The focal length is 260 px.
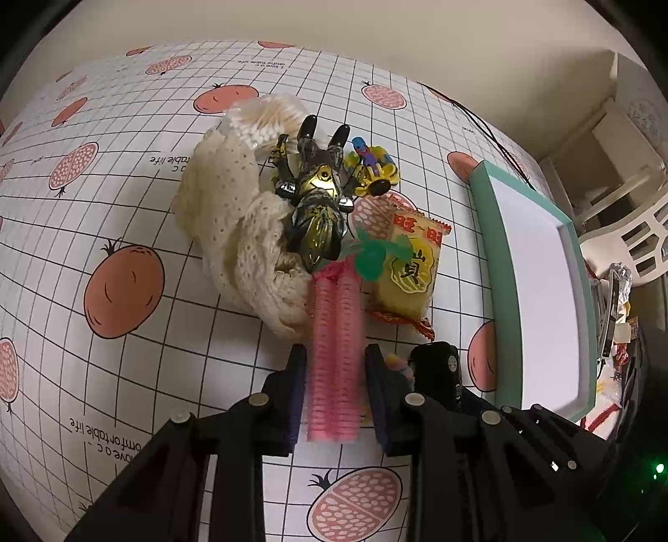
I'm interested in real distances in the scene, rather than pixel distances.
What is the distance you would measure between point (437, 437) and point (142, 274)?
17.9 centimetres

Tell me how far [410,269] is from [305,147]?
0.098 m

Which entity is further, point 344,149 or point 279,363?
point 344,149

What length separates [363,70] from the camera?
0.930 ft

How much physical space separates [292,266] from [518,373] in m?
0.186

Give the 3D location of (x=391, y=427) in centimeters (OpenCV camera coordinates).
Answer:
(1.8, 4.4, 7.0)

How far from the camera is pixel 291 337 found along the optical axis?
0.404 ft

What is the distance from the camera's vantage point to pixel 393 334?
0.167 metres

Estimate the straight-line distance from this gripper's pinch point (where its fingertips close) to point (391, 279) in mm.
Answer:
57

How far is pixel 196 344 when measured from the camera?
0.437 feet

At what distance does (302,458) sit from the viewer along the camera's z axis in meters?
0.128

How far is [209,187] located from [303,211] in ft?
0.159

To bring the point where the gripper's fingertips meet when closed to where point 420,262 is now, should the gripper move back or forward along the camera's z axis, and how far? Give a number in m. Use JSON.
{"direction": "forward", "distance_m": 0.028}

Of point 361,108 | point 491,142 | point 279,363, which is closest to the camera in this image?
point 279,363

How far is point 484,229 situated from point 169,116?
34.1 centimetres

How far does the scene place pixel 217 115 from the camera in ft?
0.622

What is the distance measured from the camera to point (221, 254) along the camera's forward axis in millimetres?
113

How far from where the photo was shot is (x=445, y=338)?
17.7 cm

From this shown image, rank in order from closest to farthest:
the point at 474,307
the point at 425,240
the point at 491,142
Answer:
the point at 425,240 → the point at 474,307 → the point at 491,142

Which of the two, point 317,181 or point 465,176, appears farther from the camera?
point 465,176

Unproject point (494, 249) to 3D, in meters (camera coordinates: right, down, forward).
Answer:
(0.152, -0.035, 0.204)

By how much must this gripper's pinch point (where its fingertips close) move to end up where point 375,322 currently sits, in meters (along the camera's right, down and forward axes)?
(0.029, -0.012, 0.036)

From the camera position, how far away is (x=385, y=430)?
0.070m

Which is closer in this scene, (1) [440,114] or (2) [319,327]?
(2) [319,327]

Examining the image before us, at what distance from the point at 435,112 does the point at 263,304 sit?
365 millimetres

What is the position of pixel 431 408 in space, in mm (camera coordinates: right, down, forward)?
(32, 39, 72)

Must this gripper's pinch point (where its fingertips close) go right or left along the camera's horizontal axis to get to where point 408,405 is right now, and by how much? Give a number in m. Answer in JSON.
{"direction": "right", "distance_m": 0.025}
